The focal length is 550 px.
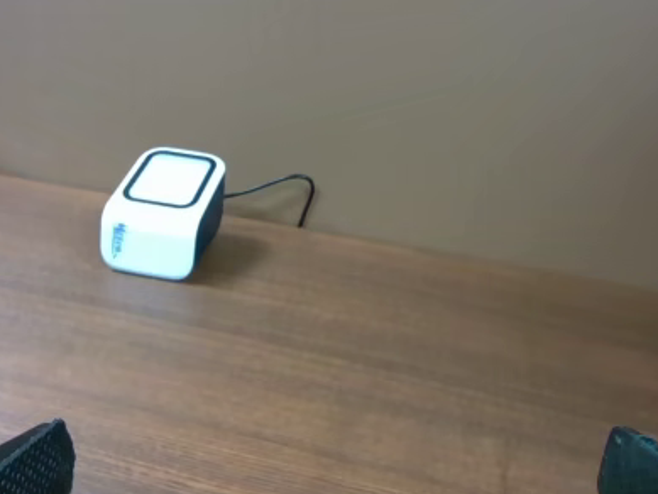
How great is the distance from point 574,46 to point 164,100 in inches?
16.95

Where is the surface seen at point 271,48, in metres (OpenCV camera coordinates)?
(-0.059, -0.207, 0.572)

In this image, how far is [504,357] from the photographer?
0.453 m

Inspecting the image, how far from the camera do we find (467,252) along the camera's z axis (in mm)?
624

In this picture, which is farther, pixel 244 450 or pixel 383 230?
pixel 383 230

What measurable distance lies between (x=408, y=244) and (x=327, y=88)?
19.6 centimetres

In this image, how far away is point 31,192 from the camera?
2.124 ft

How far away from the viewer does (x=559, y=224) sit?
59.1 centimetres

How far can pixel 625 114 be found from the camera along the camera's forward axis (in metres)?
0.534

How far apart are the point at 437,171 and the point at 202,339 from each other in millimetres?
312

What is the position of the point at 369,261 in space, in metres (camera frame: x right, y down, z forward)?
(0.044, 0.015, 0.586)

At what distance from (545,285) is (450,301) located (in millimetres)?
129

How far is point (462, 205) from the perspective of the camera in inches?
23.73

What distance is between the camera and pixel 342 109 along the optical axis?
58.5 cm

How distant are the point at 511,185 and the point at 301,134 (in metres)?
0.233

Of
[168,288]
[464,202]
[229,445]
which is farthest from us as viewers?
[464,202]

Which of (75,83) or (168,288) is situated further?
(75,83)

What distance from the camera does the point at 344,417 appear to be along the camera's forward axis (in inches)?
14.51

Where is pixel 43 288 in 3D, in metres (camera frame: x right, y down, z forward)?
(-0.243, 0.035, 0.468)

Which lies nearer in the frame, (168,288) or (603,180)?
(168,288)

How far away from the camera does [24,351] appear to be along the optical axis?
39.2 cm

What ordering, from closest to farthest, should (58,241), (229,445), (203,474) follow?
1. (203,474)
2. (229,445)
3. (58,241)

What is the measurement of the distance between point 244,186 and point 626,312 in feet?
1.420
